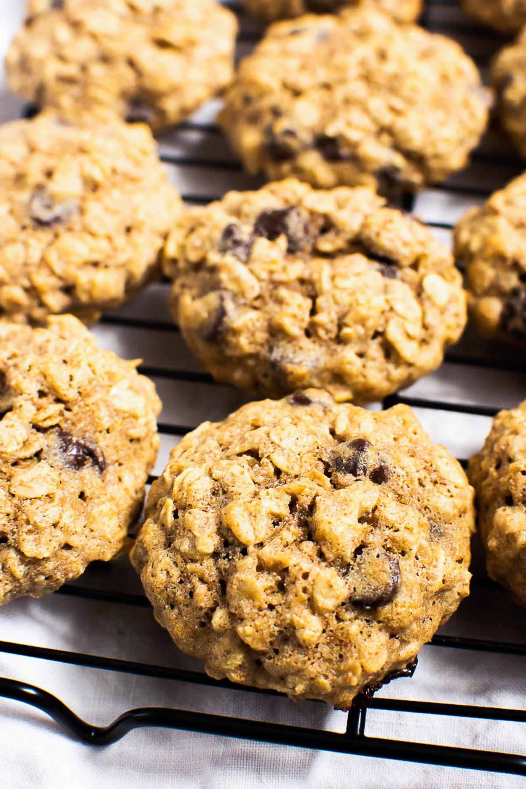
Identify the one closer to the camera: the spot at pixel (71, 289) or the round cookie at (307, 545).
the round cookie at (307, 545)
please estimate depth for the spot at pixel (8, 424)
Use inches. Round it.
9 in
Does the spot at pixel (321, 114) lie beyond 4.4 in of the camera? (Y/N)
Y
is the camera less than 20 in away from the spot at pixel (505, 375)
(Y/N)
Y
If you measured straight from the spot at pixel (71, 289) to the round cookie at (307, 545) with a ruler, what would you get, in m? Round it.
0.09 m
